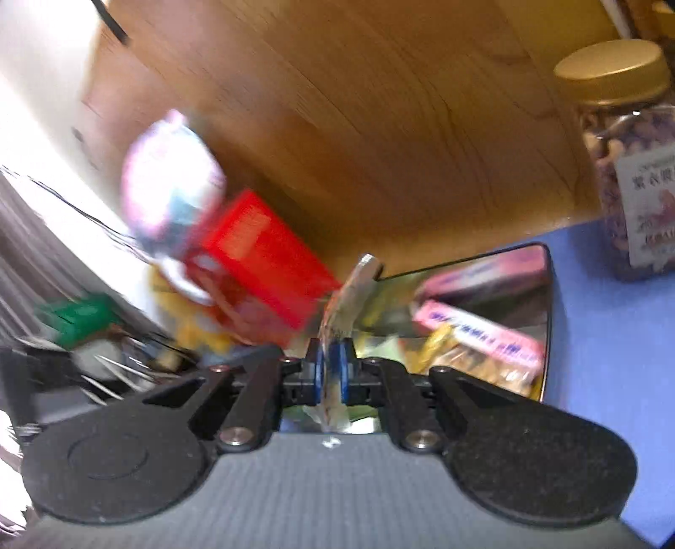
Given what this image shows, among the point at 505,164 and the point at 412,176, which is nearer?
the point at 505,164

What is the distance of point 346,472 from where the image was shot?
47 mm

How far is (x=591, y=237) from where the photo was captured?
0.637 feet

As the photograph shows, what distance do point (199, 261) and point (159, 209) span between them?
0.076 meters

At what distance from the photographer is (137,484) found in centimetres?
3.6

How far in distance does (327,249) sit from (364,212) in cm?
9.0

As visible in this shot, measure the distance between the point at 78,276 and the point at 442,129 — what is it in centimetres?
96.3

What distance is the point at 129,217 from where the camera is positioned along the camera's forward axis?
0.300 m

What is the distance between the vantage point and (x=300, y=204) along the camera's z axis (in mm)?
390

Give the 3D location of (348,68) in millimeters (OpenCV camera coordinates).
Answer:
(17, -170, 225)

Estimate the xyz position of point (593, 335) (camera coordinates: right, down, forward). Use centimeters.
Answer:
(17.6, 4.2, 15.1)

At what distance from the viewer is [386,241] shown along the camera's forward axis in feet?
1.225

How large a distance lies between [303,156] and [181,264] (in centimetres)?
18.4

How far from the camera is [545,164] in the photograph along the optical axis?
8.55 inches

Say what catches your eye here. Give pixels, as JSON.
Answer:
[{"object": "snack pouch", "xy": [343, 304]}, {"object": "open box", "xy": [546, 321]}]

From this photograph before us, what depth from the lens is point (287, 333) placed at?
1.271 feet

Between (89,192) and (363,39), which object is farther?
(89,192)

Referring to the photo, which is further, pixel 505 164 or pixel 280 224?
pixel 280 224
